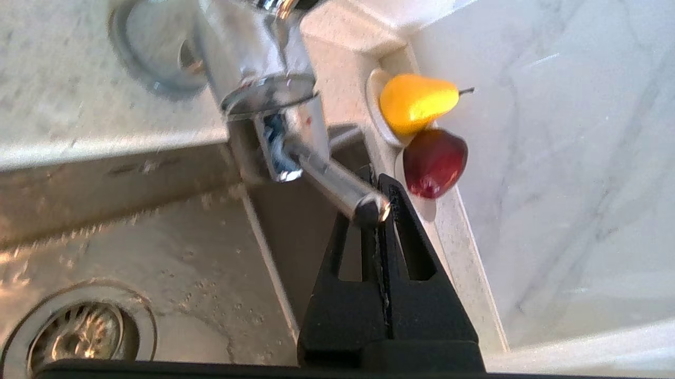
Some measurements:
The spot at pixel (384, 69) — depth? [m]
0.509 m

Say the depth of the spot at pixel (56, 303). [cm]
29.6 cm

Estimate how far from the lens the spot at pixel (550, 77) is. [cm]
44.1 cm

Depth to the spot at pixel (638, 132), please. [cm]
41.0 cm

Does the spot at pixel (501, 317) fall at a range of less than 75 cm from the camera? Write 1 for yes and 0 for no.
1

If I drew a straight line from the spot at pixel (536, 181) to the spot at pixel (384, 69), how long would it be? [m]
0.269 m

